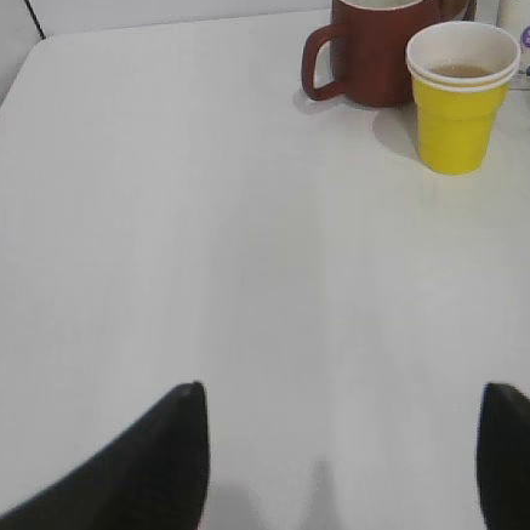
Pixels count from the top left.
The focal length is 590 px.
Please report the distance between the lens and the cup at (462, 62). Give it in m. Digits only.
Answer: 0.403
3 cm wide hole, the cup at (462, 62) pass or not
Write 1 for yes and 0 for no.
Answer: 0
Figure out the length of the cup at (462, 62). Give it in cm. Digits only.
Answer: 9.9
